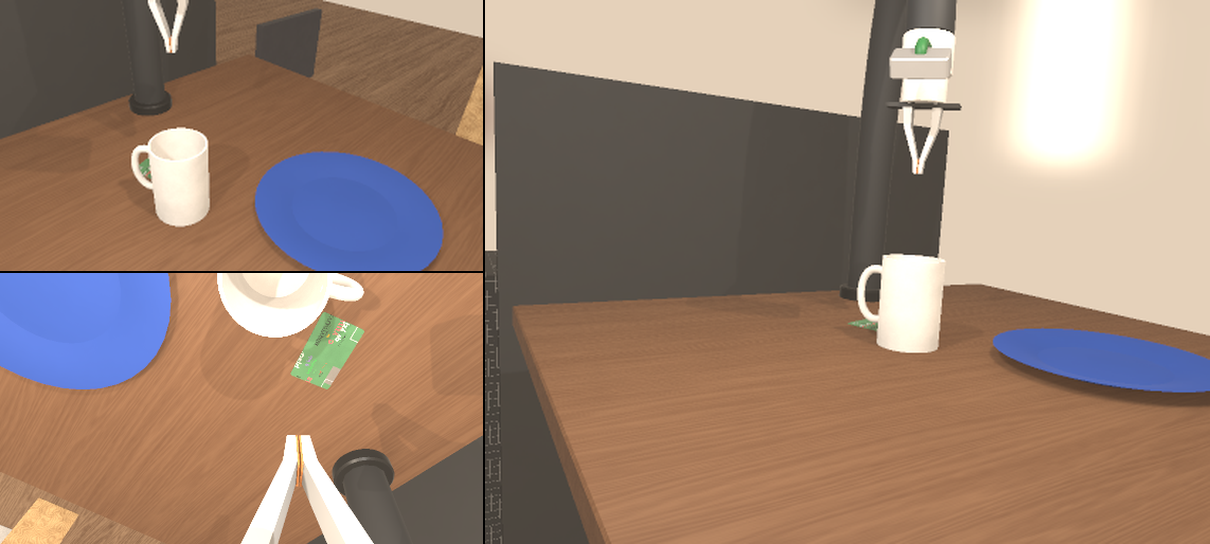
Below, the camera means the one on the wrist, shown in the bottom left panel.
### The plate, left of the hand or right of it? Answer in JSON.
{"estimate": "left"}

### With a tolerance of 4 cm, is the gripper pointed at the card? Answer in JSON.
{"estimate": false}

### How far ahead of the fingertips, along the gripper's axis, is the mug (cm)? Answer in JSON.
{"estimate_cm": 21.5}

